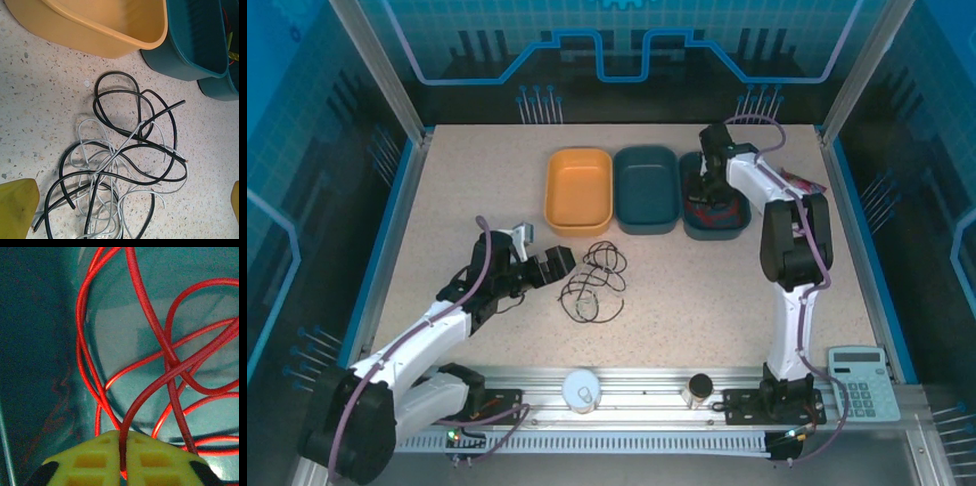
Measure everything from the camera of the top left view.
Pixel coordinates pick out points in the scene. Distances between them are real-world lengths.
measured distance pixel column 210, row 43 to pixel column 198, row 20 ... 2.3 in.
pixel column 158, row 143 depth (from camera) ... 10.9 in.
camera range to pixel column 0, row 224 ... 2.8 in.
camera range to pixel column 31, row 45 ... 7.2 in.
depth reading for pixel column 198, row 20 ... 14.1 in.
closer: pixel column 90, row 150 or pixel column 81, row 35 ... Pixel column 81, row 35.
